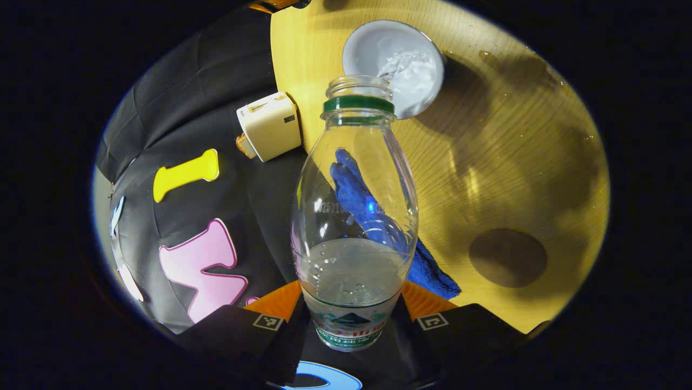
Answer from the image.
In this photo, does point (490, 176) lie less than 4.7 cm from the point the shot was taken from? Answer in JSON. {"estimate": false}
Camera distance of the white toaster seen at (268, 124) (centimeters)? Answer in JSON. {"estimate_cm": 38.8}
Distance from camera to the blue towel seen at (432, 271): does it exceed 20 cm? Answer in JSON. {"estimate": true}
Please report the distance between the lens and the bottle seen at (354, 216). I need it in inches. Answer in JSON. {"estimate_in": 2.8}
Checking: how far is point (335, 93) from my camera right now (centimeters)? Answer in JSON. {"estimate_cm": 7.3}
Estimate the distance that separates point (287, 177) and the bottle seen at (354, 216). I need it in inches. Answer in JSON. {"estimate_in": 15.4}
